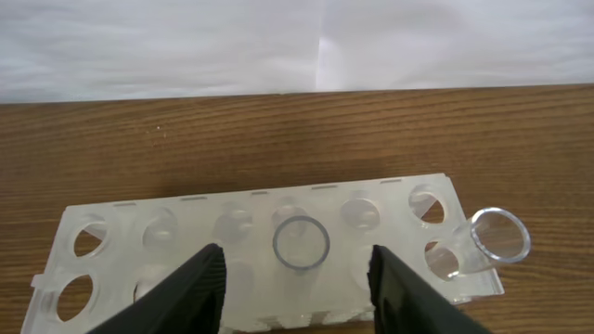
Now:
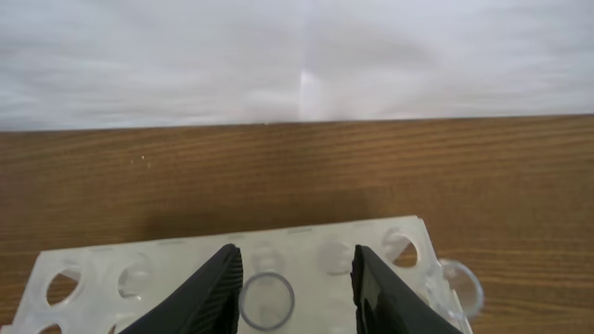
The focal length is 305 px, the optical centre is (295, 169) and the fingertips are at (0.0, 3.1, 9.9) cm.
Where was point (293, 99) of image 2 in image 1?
[309, 68]
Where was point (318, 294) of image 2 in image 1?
[346, 247]
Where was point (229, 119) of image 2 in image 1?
[244, 89]
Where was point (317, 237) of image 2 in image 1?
[342, 193]
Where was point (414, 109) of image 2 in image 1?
[433, 79]
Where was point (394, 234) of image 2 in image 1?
[421, 192]
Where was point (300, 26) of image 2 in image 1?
out of view
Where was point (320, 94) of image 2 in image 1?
[337, 62]
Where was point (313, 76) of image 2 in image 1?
[330, 43]
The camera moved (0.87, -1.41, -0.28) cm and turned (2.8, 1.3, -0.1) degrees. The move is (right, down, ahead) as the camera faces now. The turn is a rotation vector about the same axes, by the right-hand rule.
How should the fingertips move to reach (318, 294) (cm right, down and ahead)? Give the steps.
In image 1: (346, 247)
Lens distortion: small
With the camera's turn undone = (346, 247) rotated by (-2.8, -1.3, 0.1) degrees = (339, 263)
Parallax in y = 263 - 294 = -31 px
Pixels from centre = 263 - 169 = 94 px
Depth = (focal length · move down - pixels from centre · move ahead) / parallax = (305 · (-1.41) - 94 · (-0.28)) / (-31) = (-430.05 - (-26.32)) / (-31) = -403.73 / (-31) = 13.0 cm
Right of the camera = (x - centre x) · depth / focal length = (318 - 295) · 13.0 / 305 = 1.0 cm
Down from the camera = (y - centre y) · depth / focal length = (294 - 169) · 13.0 / 305 = 5.3 cm
From the fingertips = (right, down, depth) - fingertips = (1.0, 5.3, 13.0) - (0.0, 3.1, 9.9) = (1.0, 2.2, 3.1) cm
Between the fingers? no
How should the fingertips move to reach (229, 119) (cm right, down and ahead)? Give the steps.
In image 1: (244, 89)
Lens distortion: small
With the camera's turn undone = (244, 89) rotated by (-2.8, -1.3, 0.1) degrees = (238, 104)
Parallax in y = 104 - 119 = -15 px
Pixels from centre = 104 - 169 = -65 px
Depth = (focal length · move down - pixels from centre · move ahead) / parallax = (305 · (-1.41) - (-65) · (-0.28)) / (-15) = (-430.05 - 18.2) / (-15) = -448.25 / (-15) = 29.9 cm
Right of the camera = (x - centre x) · depth / focal length = (229 - 295) · 29.9 / 305 = -6.5 cm
Down from the camera = (y - centre y) · depth / focal length = (119 - 169) · 29.9 / 305 = -4.9 cm
From the fingertips = (right, down, depth) - fingertips = (-6.5, -4.9, 29.9) - (0.0, 3.1, 9.9) = (-6.5, -8.0, 20.0) cm
Between the fingers? no
